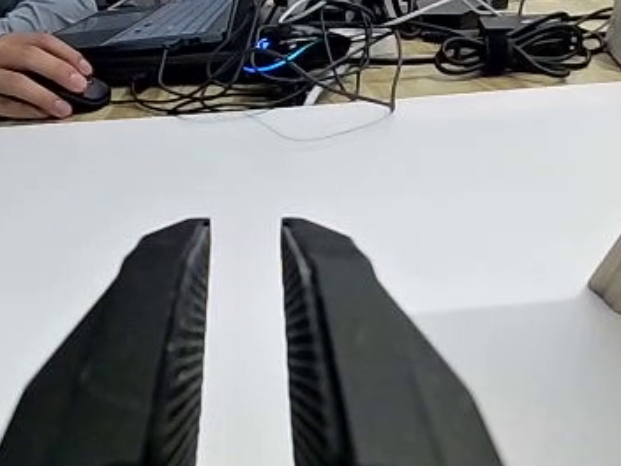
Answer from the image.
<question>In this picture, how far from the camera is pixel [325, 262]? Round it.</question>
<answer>3 in</answer>
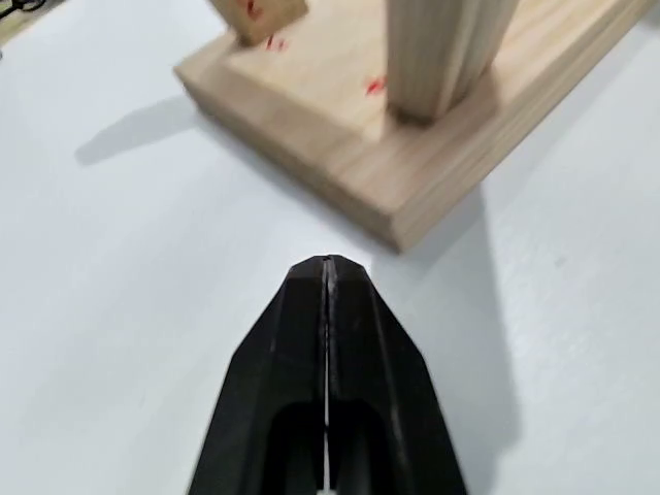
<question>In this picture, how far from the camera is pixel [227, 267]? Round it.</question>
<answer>5 in</answer>
